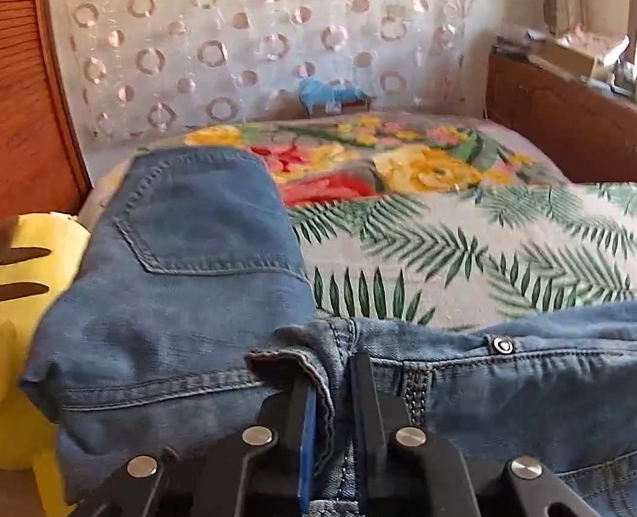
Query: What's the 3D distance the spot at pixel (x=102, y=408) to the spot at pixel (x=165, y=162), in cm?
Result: 21.6
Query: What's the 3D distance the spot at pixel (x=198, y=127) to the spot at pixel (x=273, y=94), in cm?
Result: 43.4
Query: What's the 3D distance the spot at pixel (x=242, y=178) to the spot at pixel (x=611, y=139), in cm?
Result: 159.1
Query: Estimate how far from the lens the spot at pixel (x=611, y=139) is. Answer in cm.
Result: 114.9
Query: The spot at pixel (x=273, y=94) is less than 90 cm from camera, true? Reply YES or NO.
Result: NO.
